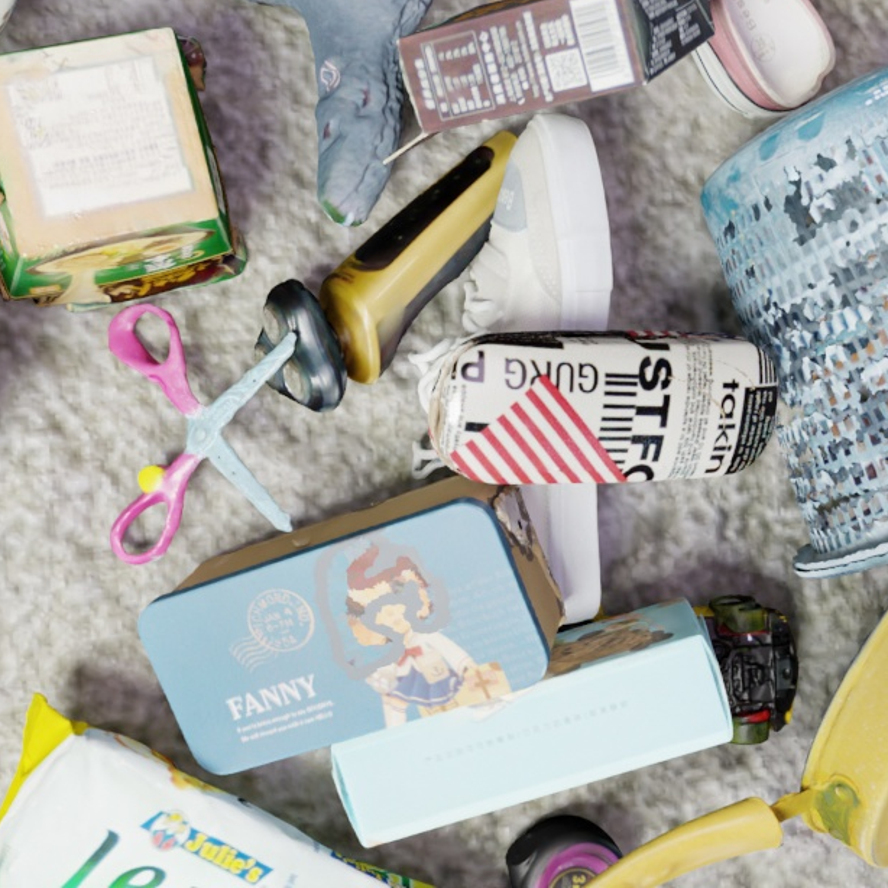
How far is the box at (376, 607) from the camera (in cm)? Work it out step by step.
Edges: (163, 693), (546, 564)
Real size ~ 17.6 cm
Apparent size = sqrt((546 - 163)**2 + (693 - 564)**2) = 404 px
Focal length ~ 1330 px
Distance from the camera = focal length * real size / apparent size = 1330 * 17.6 / 404 = 57.9 cm
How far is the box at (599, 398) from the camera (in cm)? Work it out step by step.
Edges: (421, 402), (777, 402)
Real size ~ 15.0 cm
Apparent size = 777 - 421 = 356 px
Distance from the camera = focal length * real size / apparent size = 1330 * 15.0 / 356 = 56.0 cm
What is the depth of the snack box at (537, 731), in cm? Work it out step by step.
Edges: (333, 779), (718, 666)
Real size ~ 18.3 cm
Apparent size = sqrt((718 - 333)**2 + (779 - 666)**2) = 401 px
Distance from the camera = focal length * real size / apparent size = 1330 * 18.3 / 401 = 60.7 cm
